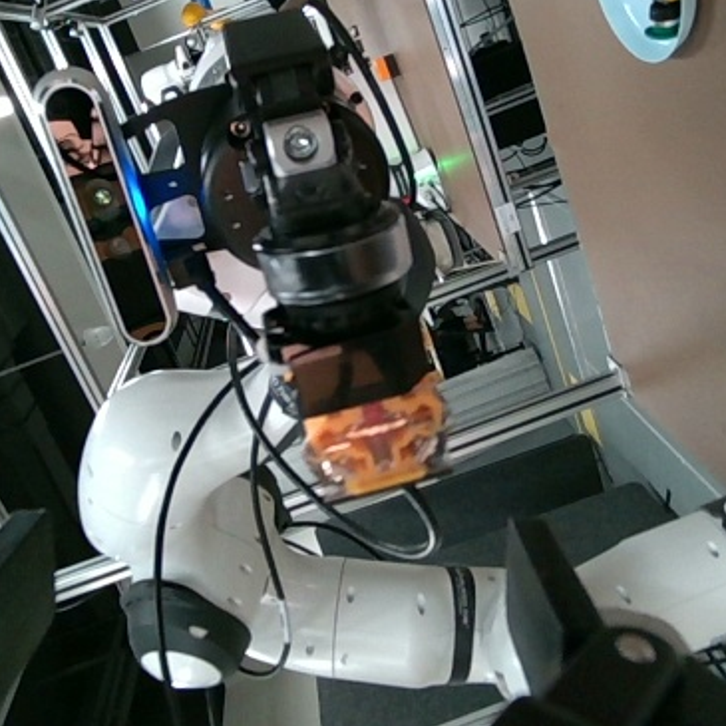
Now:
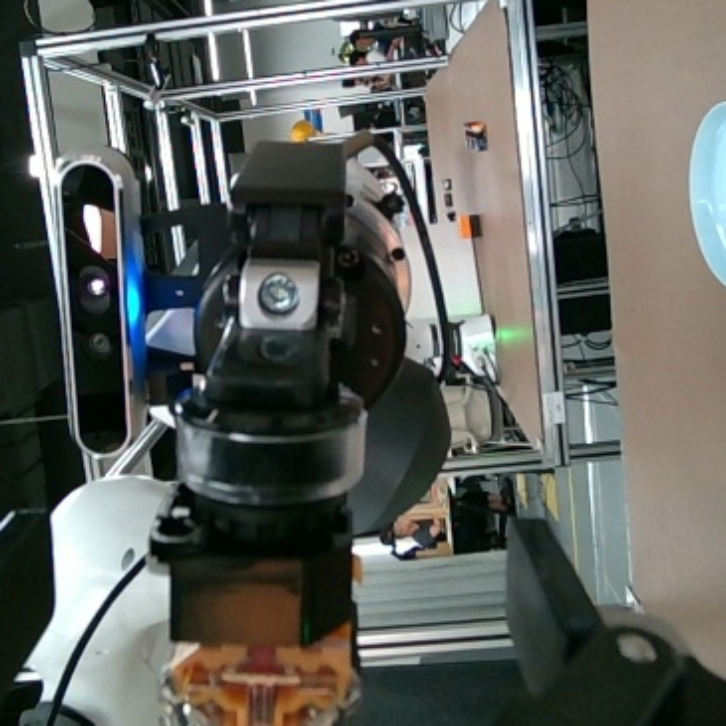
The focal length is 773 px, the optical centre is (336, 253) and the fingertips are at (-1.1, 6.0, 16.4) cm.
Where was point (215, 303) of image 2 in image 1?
[219, 178]
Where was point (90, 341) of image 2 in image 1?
[111, 246]
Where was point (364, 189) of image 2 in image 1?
[323, 44]
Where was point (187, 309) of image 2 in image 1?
[182, 197]
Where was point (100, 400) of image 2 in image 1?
[135, 295]
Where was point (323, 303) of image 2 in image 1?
[336, 141]
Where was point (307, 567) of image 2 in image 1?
[391, 337]
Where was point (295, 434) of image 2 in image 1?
[355, 240]
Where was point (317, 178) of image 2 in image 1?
[299, 39]
